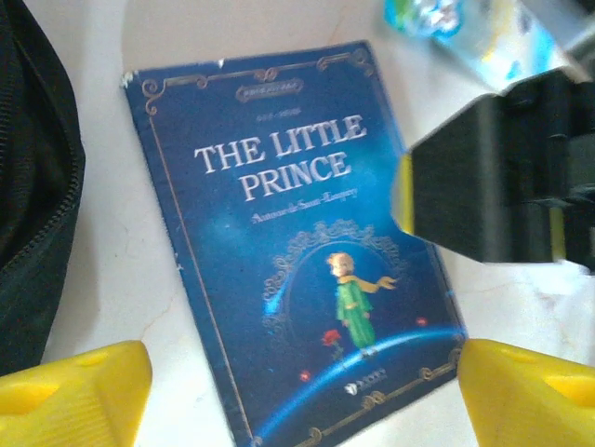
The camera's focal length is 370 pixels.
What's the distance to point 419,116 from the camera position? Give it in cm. 25.0
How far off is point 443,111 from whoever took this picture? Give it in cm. 26.0
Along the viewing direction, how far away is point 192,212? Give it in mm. 185
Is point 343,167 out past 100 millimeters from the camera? Yes
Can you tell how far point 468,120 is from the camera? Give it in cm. 13.2
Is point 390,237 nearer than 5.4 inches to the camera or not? No
